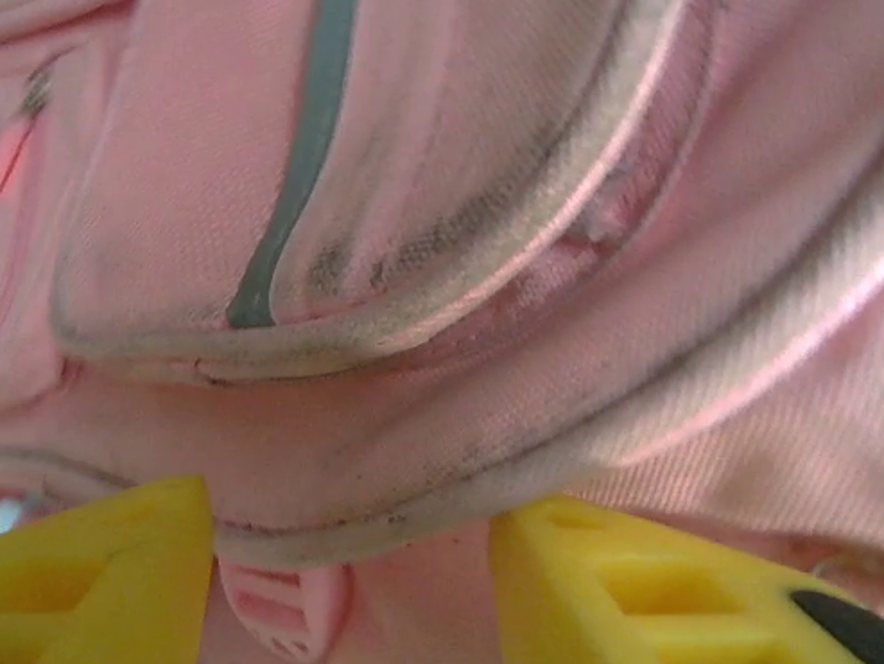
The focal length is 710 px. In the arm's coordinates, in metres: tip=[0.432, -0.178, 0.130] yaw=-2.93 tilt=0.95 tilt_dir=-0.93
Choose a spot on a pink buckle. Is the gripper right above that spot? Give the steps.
Pink buckle: at (309, 598)
Going straight down, the gripper lands at: (372, 520)
Offset right in the image: about -0.022 m
Offset up in the image: about -0.013 m
Image right, in the arm's axes = (cos(yaw), sin(yaw)) = (cos(-2.93), sin(-2.93)) = (-0.978, -0.210)
Image up, in the arm's axes = (-sin(yaw), cos(yaw)) = (0.210, -0.978)
Move = offset right * image right + offset up * image up = -0.022 * (-0.978, -0.210) + (-0.013) * (0.210, -0.978) = (0.019, 0.017) m
New position = tip + move = (0.432, -0.178) + (0.019, 0.017) = (0.451, -0.161) m
Distance to move = sqrt(0.019^2 + 0.017^2) = 0.025 m
Lined up (within 0.02 m)? 0.025 >= 0.02, so no
